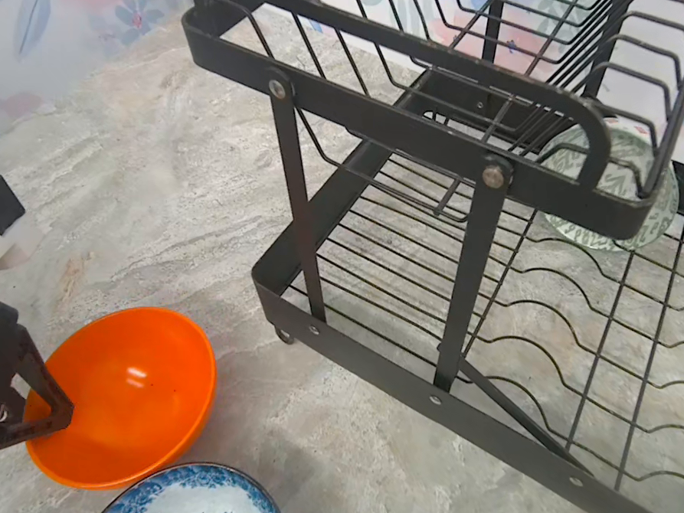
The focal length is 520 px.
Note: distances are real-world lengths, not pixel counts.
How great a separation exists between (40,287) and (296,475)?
0.878ft

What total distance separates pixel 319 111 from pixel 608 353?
0.293 meters

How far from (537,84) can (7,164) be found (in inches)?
21.99

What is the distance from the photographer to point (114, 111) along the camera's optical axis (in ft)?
1.958

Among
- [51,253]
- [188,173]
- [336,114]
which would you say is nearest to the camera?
[336,114]

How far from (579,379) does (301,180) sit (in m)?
0.253

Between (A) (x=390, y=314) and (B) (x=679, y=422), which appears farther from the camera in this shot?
(A) (x=390, y=314)

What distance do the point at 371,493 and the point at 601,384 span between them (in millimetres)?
183

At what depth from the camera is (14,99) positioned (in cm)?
64.7

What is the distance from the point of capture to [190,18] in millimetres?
233

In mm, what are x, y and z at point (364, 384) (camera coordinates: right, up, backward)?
(19, -92, -396)

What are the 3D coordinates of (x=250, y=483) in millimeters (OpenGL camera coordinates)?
(-50, -123, -308)

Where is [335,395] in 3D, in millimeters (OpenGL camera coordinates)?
(-3, -99, -394)

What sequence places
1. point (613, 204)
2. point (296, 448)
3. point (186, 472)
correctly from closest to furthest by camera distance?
point (613, 204) < point (186, 472) < point (296, 448)

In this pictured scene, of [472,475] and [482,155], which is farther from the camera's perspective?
[472,475]

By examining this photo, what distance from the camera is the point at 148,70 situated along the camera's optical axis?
63.5 centimetres

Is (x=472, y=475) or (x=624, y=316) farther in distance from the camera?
(x=624, y=316)

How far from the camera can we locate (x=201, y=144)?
1.840 feet

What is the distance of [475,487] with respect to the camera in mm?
347

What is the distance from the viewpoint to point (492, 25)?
1.411 feet

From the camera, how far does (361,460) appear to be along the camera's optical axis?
36.6 cm

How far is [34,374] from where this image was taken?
329 millimetres

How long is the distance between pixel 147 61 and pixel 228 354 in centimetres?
38.6
